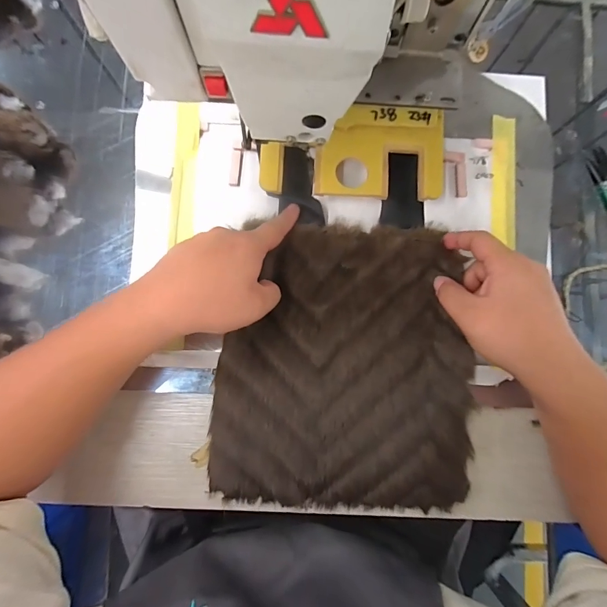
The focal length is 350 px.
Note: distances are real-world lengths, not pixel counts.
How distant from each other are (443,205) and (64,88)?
0.427 metres

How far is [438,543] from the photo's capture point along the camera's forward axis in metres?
0.420

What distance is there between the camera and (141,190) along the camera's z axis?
364mm

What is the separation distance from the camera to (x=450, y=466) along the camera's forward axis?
33.8 cm

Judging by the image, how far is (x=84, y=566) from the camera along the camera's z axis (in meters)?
0.565

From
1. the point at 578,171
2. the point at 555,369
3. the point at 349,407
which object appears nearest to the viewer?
the point at 555,369

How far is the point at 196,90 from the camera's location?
0.771 ft

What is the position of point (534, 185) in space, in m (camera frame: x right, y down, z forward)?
(0.246, -0.126, 0.374)

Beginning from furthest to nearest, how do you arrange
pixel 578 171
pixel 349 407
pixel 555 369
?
pixel 578 171
pixel 349 407
pixel 555 369

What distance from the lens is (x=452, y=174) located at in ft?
1.227

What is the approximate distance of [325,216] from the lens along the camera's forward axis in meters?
0.360

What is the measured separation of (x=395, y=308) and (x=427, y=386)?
79 millimetres

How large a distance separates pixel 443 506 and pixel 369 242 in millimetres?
272

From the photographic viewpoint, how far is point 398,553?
413mm

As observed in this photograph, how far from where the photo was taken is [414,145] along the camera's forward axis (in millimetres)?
357

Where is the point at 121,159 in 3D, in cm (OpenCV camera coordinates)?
(-19.0, -15.0, 36.7)

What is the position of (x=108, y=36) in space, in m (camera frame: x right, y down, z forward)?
(-0.108, -0.148, 0.195)

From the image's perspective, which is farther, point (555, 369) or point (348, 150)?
point (348, 150)

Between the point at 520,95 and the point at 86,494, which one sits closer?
the point at 86,494

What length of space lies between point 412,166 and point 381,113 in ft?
0.199

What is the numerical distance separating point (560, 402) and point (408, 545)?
0.907 ft

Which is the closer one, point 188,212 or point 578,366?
point 578,366

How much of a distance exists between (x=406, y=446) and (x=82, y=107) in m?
0.484
